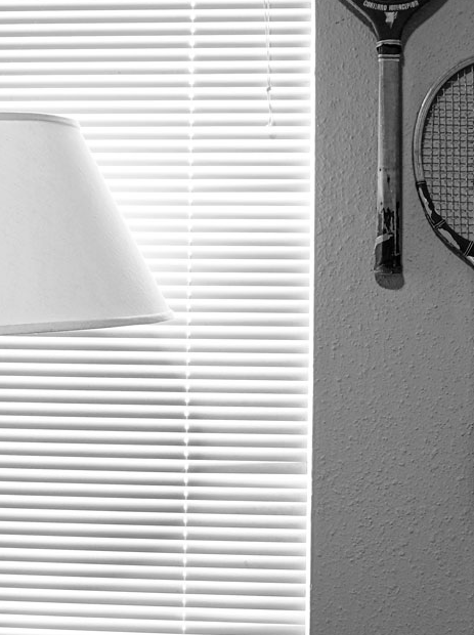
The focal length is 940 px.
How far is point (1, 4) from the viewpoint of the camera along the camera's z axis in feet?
5.24

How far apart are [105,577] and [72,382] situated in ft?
1.08

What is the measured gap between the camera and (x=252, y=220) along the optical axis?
159 centimetres

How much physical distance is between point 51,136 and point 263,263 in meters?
0.58

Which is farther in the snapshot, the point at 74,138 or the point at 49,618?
the point at 49,618

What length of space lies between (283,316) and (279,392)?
0.13 meters

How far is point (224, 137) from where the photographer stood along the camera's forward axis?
1.59 metres

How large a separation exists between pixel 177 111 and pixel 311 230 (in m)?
0.31

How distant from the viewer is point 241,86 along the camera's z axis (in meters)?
1.59

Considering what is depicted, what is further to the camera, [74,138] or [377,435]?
[377,435]

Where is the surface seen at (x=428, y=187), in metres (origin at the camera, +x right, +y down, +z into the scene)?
(0.30, -0.20, 1.50)

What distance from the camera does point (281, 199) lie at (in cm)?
159

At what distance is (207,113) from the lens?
160cm

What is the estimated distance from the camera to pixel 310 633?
1.53 m

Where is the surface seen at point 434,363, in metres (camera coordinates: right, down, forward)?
(0.31, 0.07, 1.53)

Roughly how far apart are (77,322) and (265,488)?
0.64 metres

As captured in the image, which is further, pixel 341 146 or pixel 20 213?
pixel 341 146

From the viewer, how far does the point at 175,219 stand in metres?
1.59

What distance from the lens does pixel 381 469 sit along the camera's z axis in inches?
60.4

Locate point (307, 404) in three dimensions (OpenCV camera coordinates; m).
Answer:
(0.12, 0.14, 1.58)

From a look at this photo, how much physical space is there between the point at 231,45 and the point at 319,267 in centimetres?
41
